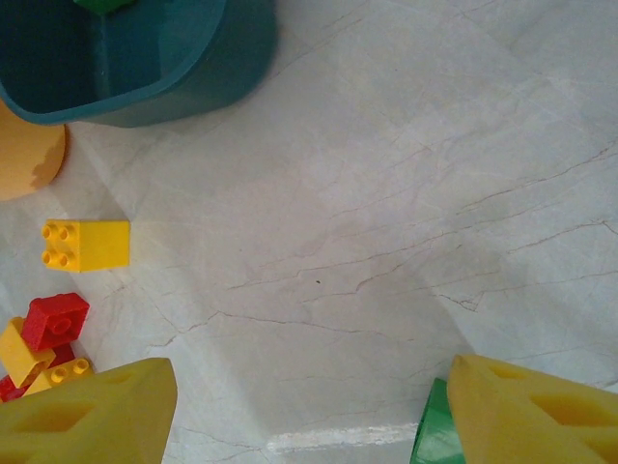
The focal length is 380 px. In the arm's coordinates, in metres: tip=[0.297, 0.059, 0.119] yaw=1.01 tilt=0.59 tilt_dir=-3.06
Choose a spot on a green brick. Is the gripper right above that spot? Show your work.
Green brick: at (432, 436)
Spot straight below the gripper: (390, 302)
Error right in the image ≈ 0.022 m
Error up in the image ≈ -0.050 m
Image right, in the arm's axes = (cos(yaw), sin(yaw)) = (cos(1.01), sin(1.01)) = (0.532, 0.847)
Image up, in the arm's axes = (-sin(yaw), cos(yaw)) = (-0.847, 0.532)
Move = error right × image right + error up × image up = 0.022 × (0.532, 0.847) + (-0.050) × (-0.847, 0.532) = (0.054, -0.008) m
Target = tip + move = (0.297, 0.059) + (0.054, -0.008) = (0.351, 0.051) m
Length of the move = √(0.054² + (-0.008)²) = 0.055 m
Lined up (within 0.02 m)? 0.055 ≥ 0.02, so no
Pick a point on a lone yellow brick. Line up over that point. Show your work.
Lone yellow brick: at (85, 245)
Spot straight below the gripper: (390, 302)
Error right in the image ≈ -0.179 m
Error up in the image ≈ 0.032 m
Image right, in the arm's axes = (cos(yaw), sin(yaw)) = (cos(1.01), sin(1.01)) = (0.532, 0.847)
Image up, in the arm's axes = (-sin(yaw), cos(yaw)) = (-0.847, 0.532)
Move = error right × image right + error up × image up = -0.179 × (0.532, 0.847) + 0.032 × (-0.847, 0.532) = (-0.122, -0.135) m
Target = tip + move = (0.297, 0.059) + (-0.122, -0.135) = (0.175, -0.076) m
Length of the move = √((-0.122)² + (-0.135)²) = 0.182 m
Lined up before moving (within 0.02 m)? 0.182 ≥ 0.02, so no
